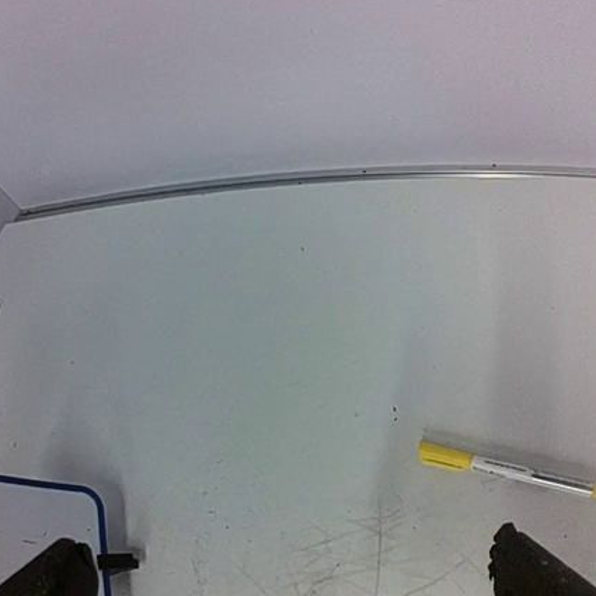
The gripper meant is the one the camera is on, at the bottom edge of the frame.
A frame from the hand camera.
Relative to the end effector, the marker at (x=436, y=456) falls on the right.
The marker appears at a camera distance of 13.1 inches.
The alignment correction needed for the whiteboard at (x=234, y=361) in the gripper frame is 2.0 inches to the left and 5.5 inches down.
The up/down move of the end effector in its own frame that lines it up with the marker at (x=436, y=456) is 5.7 inches down.
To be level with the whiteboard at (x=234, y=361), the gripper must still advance 12.9 inches.
